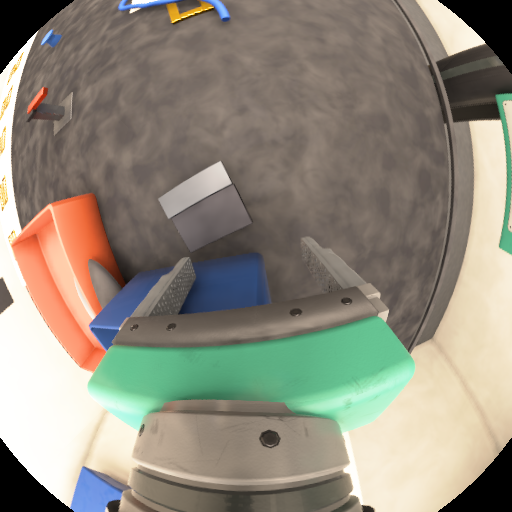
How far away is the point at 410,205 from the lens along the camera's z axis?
8.25 inches

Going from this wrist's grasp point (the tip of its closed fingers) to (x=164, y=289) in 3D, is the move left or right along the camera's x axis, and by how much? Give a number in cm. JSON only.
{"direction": "left", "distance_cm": 5.7}

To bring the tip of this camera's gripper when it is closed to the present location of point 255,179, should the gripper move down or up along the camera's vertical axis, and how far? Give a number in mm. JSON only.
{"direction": "up", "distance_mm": 91}

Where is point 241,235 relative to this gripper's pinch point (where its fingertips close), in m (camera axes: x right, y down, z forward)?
(-0.008, -0.028, 0.049)

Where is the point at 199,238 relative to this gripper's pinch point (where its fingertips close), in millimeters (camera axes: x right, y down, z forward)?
(-61, -24, 42)

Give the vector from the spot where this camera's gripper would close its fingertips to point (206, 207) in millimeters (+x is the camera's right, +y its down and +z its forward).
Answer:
(-48, -59, 27)

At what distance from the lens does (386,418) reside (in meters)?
0.94

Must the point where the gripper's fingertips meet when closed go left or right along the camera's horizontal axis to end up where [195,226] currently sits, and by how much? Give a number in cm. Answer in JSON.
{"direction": "left", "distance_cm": 6.4}

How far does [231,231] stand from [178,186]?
84 millimetres

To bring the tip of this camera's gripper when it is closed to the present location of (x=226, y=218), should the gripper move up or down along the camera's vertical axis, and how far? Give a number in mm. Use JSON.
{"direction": "up", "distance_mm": 47}

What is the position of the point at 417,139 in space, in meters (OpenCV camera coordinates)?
(0.239, -0.172, 0.168)

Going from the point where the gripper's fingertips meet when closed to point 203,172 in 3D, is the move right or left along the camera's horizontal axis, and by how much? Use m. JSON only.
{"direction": "left", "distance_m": 0.048}

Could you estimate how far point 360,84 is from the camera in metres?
0.15

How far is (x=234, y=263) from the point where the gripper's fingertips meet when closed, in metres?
0.04

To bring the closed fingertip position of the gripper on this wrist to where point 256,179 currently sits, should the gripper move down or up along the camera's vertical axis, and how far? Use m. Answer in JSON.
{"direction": "up", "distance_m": 0.091}

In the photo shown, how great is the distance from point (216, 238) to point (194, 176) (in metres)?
0.08

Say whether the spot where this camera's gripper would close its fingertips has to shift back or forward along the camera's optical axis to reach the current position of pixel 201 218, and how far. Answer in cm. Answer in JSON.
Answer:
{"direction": "forward", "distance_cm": 3.2}

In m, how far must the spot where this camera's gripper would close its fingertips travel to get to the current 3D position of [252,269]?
0.02

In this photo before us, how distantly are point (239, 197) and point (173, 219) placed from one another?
87 mm

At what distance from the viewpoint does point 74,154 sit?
17.7 cm
